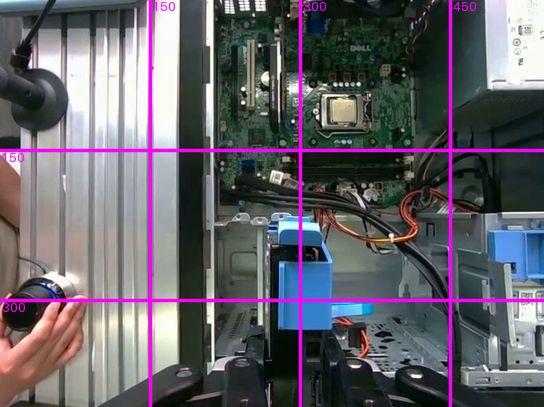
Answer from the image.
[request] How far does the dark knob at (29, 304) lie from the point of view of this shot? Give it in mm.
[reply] 393
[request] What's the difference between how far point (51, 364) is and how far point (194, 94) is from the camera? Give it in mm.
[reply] 139
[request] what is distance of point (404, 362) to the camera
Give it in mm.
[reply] 310
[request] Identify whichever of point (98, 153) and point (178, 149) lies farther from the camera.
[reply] point (98, 153)
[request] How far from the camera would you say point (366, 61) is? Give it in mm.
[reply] 425
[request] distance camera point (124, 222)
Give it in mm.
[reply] 441
